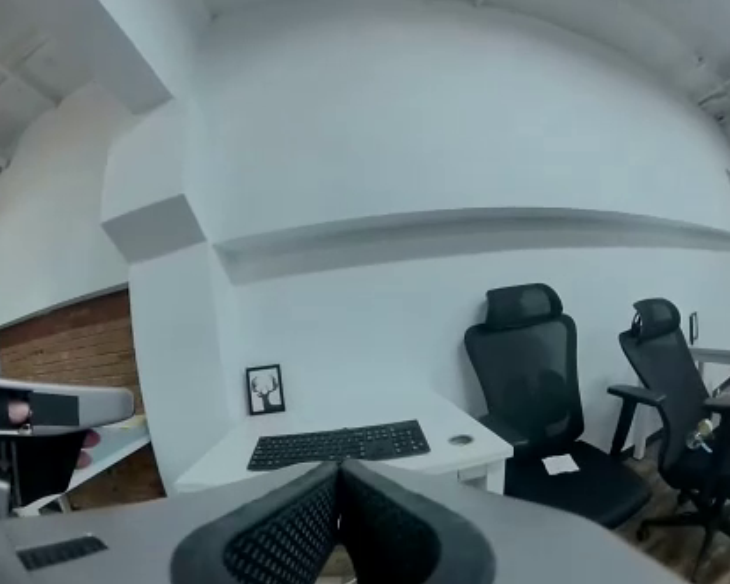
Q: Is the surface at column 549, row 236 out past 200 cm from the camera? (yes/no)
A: No
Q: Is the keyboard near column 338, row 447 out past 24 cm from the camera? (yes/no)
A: Yes
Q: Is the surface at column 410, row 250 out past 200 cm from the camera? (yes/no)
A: No
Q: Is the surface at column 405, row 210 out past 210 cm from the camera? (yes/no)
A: No
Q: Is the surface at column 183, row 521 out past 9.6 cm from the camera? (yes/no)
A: No
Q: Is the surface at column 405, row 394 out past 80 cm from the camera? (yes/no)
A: Yes
